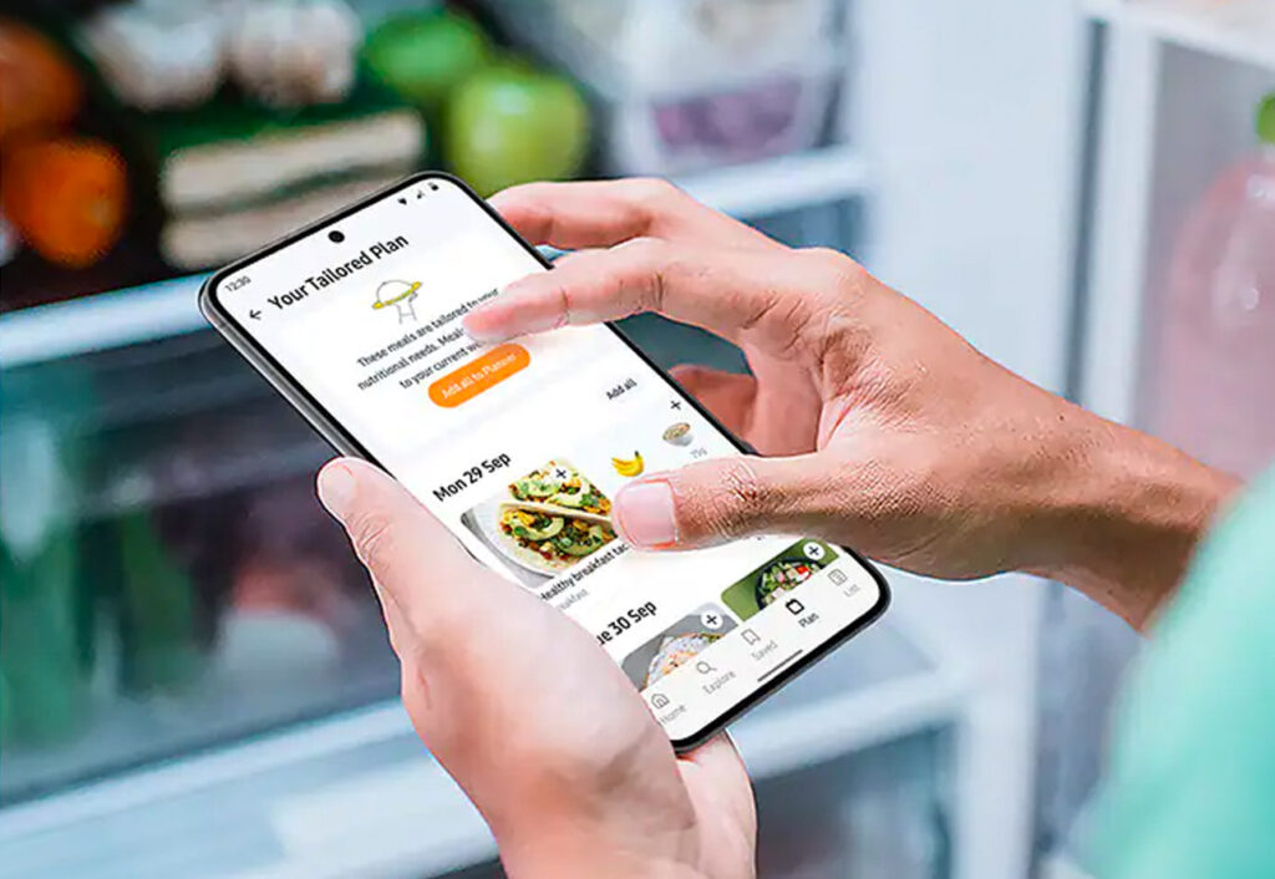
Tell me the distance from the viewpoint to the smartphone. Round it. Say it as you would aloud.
fifty-two centimetres
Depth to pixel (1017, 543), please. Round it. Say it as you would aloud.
fifty-two centimetres
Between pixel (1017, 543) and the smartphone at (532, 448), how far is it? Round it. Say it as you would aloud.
eleven centimetres
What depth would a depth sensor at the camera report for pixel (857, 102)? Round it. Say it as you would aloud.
seventy-three centimetres
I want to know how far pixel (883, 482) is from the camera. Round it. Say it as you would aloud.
fifty centimetres
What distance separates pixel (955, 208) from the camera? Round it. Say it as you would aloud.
seventy-two centimetres
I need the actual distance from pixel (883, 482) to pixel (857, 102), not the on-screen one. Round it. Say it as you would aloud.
twenty-six centimetres
